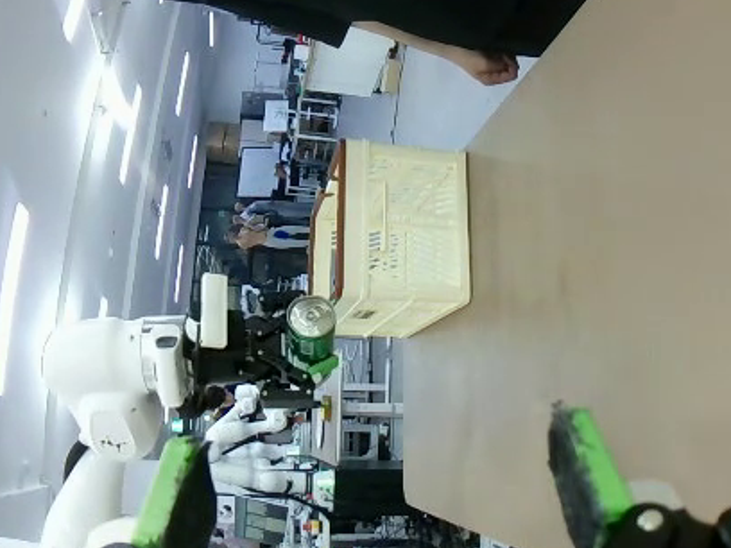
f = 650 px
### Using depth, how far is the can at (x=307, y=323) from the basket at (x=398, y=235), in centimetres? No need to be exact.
Around 29 cm.

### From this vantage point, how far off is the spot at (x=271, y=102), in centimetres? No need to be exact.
531 cm or so.

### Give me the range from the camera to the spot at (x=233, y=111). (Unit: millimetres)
Maybe 5262 mm.

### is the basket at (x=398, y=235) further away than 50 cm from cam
yes

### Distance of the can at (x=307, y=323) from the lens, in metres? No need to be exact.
About 0.72 m from the camera.

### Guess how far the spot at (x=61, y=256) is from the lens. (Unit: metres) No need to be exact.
The camera is 3.92 m from the spot at (x=61, y=256).

